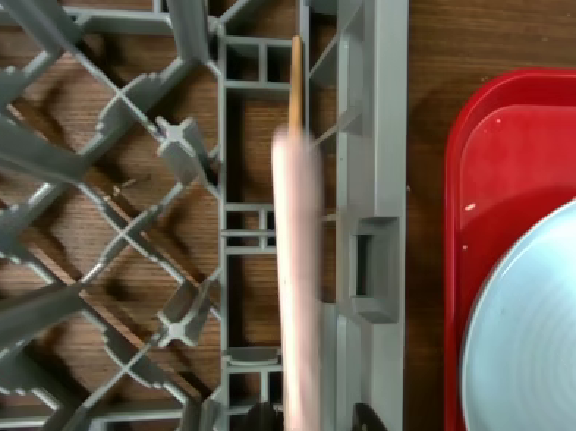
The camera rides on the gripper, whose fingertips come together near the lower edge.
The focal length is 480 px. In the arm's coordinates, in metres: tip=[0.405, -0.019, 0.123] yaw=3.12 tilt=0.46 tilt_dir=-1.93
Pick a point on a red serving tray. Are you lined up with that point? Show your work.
Red serving tray: pixel (541, 150)
Spot straight below the gripper: (269, 324)
Error right in the picture ≈ 0.139 m
Error up in the picture ≈ 0.086 m
Picture right, in the arm's axes = (cos(yaw), sin(yaw)) = (cos(3.12), sin(3.12)) = (-1.000, 0.022)
Picture up, in the arm's axes = (-sin(yaw), cos(yaw)) = (-0.022, -1.000)
Move = error right × picture right + error up × picture up = 0.139 × (-1.000, 0.022) + 0.086 × (-0.022, -1.000) = (-0.141, -0.083) m
Goal = tip + move = (0.405, -0.019) + (-0.141, -0.083) = (0.264, -0.102) m
Distance to move = √((-0.141)² + (-0.083)²) = 0.164 m
Lined up (within 0.02 m)? 0.164 ≥ 0.02, so no
